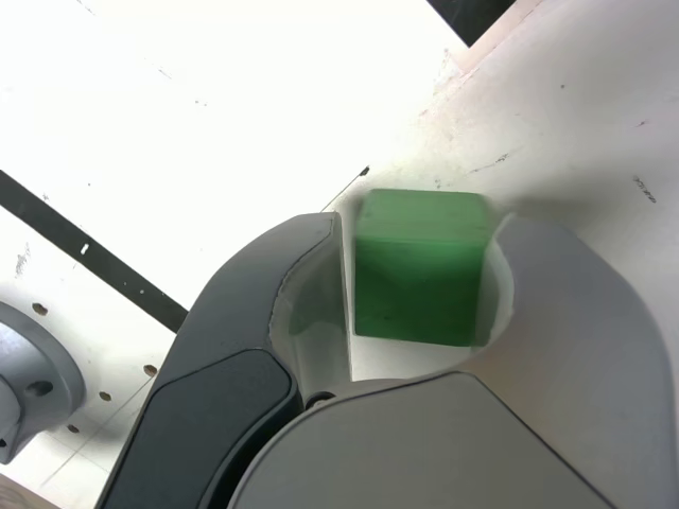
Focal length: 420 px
<question>Which is the far one, the green cube at (418,277) or the surface at (370,147)? Tell me briefly.</question>
<answer>I'd go with the surface at (370,147).</answer>
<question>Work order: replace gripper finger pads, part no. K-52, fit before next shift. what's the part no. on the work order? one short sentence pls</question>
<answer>The part number is K-52.</answer>
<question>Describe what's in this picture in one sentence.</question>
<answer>A gripper with grey fingers has a green block between them, above a scuffed white surface with a dark strip and some small holes.</answer>
<question>Depth to the surface at (665,137), please. (in inches) Tell me briefly.</question>
<answer>The surface at (665,137) sits about 5.1 inches away.</answer>
<question>Is the distance from the camera to the surface at (623,158) smaller than the distance from the camera to the surface at (275,180)? Reply YES or NO.</question>
<answer>YES</answer>
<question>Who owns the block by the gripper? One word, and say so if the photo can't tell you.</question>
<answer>Unknown</answer>
